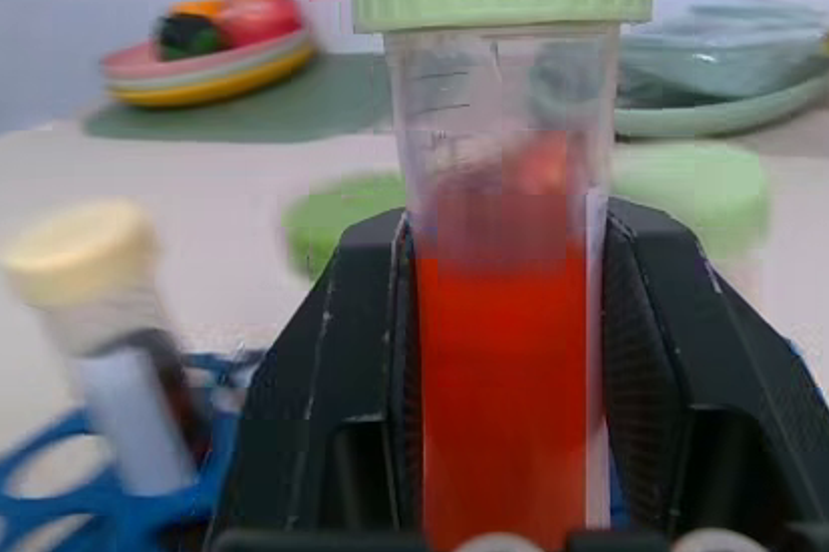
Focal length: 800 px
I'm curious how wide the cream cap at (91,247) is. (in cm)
I'd say 3.1 centimetres.

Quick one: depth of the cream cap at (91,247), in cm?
It's 17.1 centimetres away.

